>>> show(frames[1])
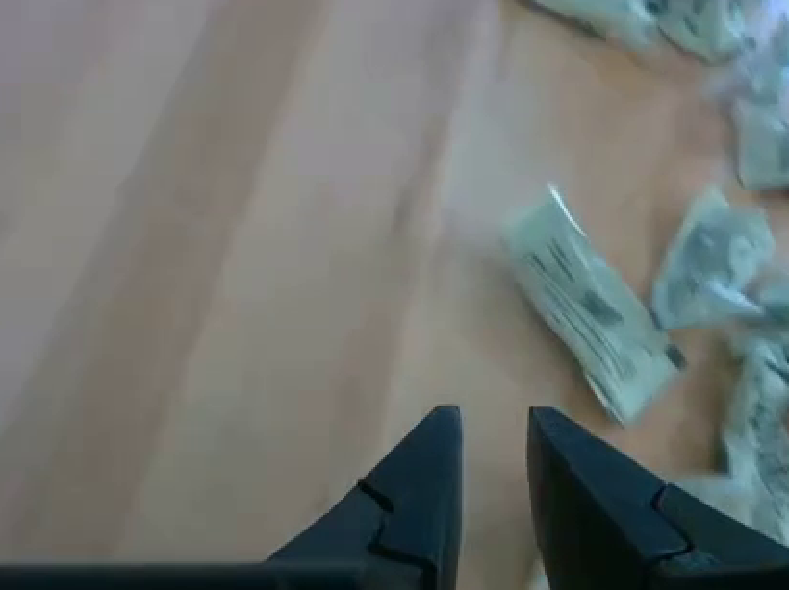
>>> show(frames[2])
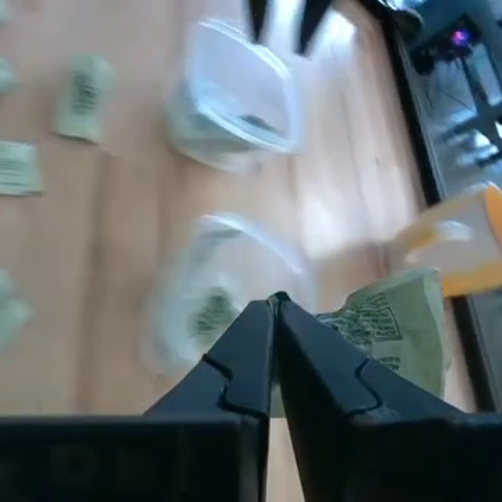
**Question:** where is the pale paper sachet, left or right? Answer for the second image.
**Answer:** Left

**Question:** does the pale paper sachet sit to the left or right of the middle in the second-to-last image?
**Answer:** Right

